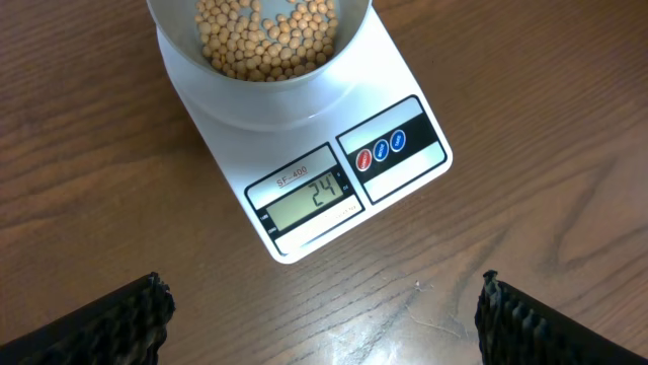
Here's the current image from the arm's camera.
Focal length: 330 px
Seen from the camera, the spot at (627, 185) lies at a depth of 10.7 inches.
The straight-line distance between the spot at (627, 185) and the spot at (533, 209) is 3.4 inches.
The range from the camera to the spot at (482, 131) is 10.4 inches.
The estimated depth of the spot at (361, 296) from the camera is 9.7 inches.
The depth at the spot at (29, 213) is 9.1 inches.
